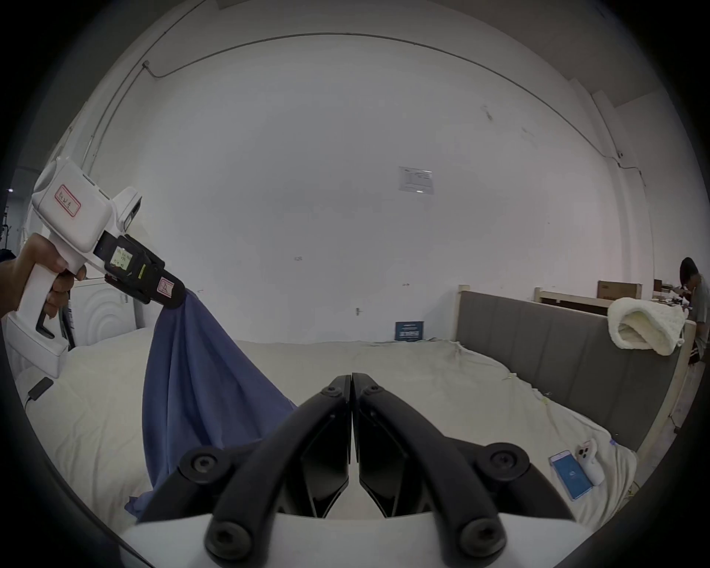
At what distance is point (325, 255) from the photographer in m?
1.138

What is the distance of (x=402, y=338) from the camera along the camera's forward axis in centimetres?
120.6

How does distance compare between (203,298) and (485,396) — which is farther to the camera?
(203,298)

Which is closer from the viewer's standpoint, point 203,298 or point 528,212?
point 203,298

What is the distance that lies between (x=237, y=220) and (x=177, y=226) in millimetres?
493

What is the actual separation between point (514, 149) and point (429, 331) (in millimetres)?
1685

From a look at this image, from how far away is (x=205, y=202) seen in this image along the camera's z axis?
104.4 centimetres

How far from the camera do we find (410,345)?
104.6 cm

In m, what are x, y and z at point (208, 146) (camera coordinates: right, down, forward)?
(-1.022, -0.958, 1.009)

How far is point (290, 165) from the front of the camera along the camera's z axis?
107.9cm

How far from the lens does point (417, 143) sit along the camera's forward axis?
1.129 meters

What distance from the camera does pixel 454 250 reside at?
1198 mm

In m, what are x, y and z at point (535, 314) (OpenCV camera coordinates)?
(0.634, 0.107, 0.558)

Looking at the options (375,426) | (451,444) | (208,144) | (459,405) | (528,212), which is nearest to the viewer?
(451,444)

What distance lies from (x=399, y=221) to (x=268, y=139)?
0.981m

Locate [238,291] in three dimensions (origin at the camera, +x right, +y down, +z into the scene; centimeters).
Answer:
(-68.1, 4.3, 110.6)

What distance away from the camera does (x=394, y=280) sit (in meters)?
1.181

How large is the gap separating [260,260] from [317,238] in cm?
35.1

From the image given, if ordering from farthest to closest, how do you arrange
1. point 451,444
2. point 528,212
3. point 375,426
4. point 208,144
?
point 528,212
point 208,144
point 375,426
point 451,444

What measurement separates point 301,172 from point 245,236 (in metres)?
0.496

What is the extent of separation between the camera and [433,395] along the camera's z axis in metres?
0.585

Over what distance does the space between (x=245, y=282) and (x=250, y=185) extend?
0.582 m

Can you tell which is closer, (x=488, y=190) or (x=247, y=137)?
(x=247, y=137)
